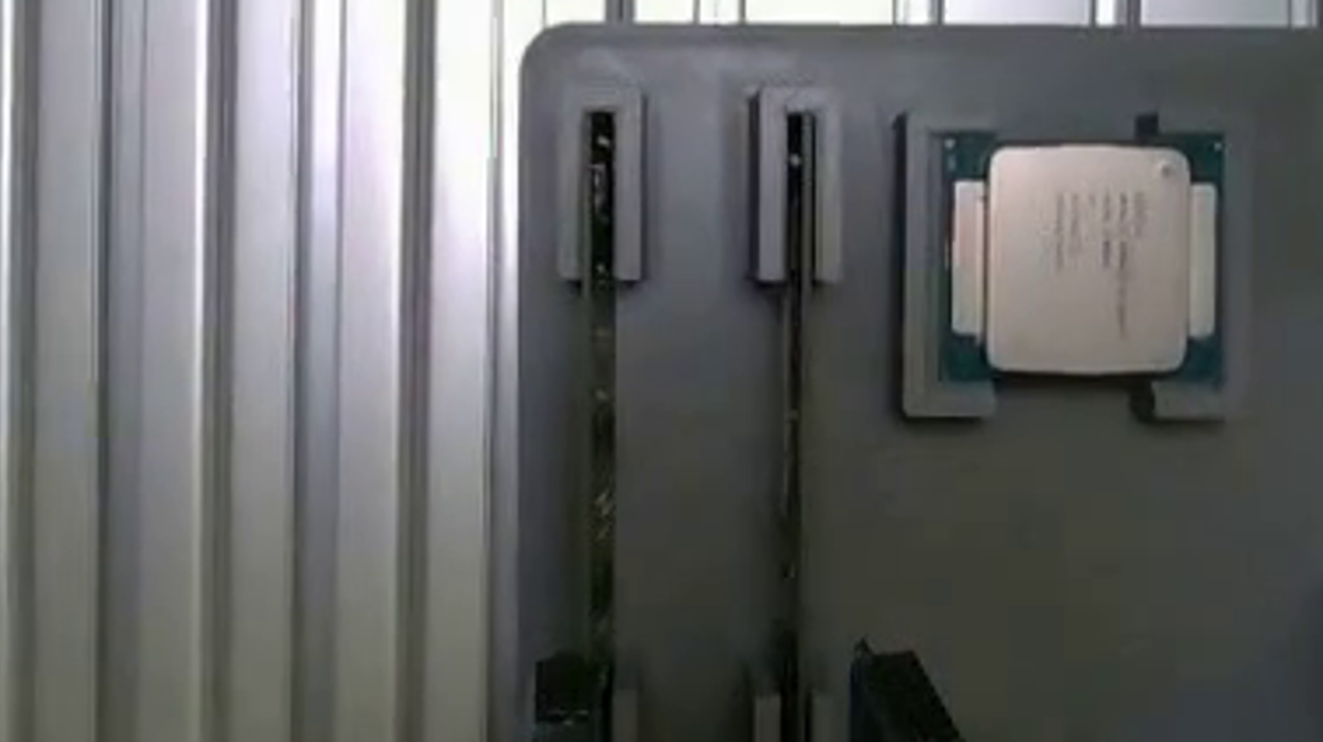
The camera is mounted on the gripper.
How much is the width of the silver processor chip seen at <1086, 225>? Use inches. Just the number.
1.5

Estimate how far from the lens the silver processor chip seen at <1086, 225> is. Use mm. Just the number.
253

